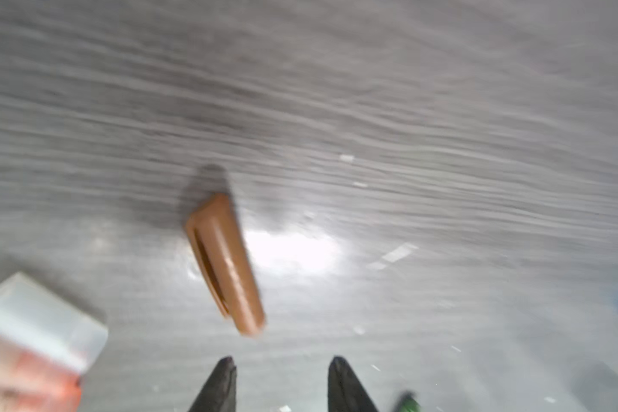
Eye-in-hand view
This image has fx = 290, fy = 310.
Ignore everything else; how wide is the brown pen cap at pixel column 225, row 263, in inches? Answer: 0.7 in.
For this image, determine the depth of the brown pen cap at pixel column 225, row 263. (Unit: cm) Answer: 9.8 cm.
